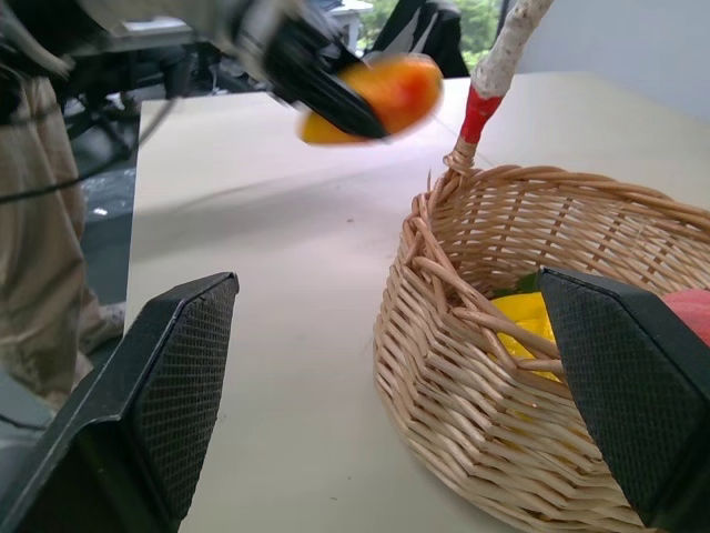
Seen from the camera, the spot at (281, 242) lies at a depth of 0.372 m.
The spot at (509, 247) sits 0.299 m from the camera.
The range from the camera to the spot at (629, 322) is 0.071 m.
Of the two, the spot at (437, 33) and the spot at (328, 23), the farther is the spot at (437, 33).
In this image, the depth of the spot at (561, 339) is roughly 0.094 m.
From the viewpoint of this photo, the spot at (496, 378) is 0.161 m away.
